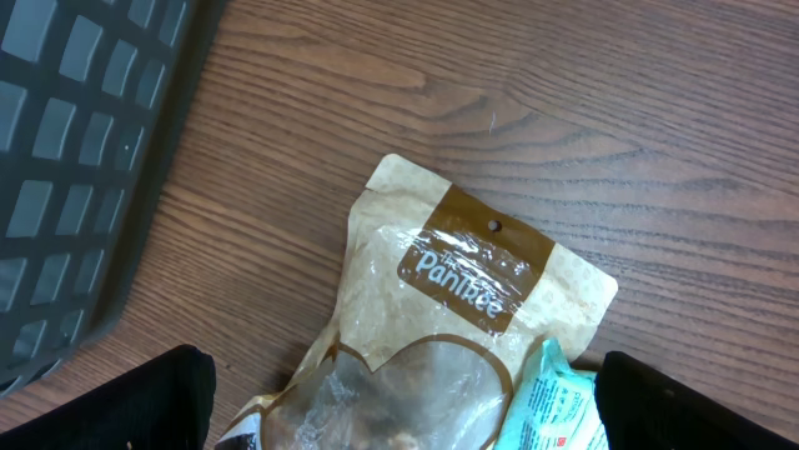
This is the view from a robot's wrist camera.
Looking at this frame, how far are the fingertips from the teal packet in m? Around 0.150 metres
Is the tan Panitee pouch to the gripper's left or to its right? Right
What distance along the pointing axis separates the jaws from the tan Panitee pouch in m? Around 0.114 metres
